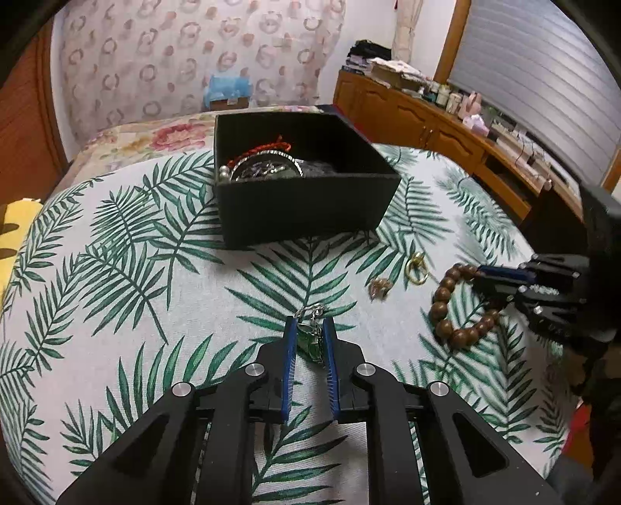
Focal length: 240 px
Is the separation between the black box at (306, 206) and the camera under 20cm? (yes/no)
Yes.
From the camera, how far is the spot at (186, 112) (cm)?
About 144.4cm.
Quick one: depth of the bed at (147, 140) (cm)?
About 79.1cm.
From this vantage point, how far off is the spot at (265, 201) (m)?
About 0.139m.
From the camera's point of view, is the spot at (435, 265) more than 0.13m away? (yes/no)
Yes.
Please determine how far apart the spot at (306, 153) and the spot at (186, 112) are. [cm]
About 190.7cm.
